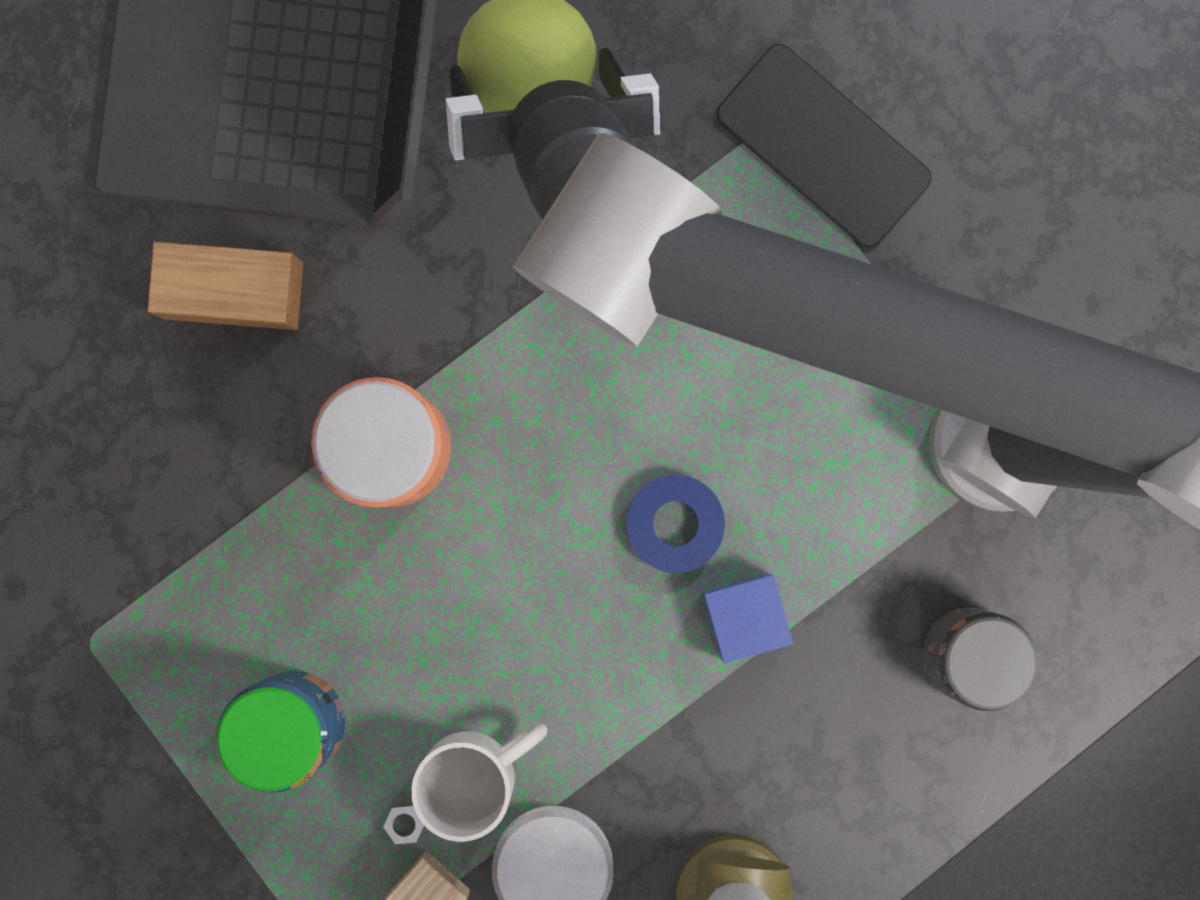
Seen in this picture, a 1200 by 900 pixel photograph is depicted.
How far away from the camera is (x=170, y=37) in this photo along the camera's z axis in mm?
1784

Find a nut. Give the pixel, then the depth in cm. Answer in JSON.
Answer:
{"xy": [395, 833], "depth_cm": 176.6}

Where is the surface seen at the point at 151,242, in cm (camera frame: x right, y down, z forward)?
(-32.2, -14.9, 179.2)

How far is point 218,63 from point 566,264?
63.5 centimetres

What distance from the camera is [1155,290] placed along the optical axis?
1791 millimetres

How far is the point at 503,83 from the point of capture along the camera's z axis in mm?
1433

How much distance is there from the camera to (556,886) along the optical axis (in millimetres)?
1744

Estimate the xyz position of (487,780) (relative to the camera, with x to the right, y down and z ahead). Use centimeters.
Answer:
(-8.0, 23.5, 177.7)

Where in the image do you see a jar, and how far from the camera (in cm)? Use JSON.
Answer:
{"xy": [280, 731], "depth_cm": 163.7}

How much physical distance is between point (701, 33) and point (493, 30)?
0.391 metres

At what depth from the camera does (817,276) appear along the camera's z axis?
1.224 metres

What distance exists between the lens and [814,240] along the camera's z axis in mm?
1790

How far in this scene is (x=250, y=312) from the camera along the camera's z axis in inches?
67.76

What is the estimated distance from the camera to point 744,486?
5.859 ft

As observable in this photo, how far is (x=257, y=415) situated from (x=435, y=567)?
16.8 cm

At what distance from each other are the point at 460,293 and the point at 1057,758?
0.541m
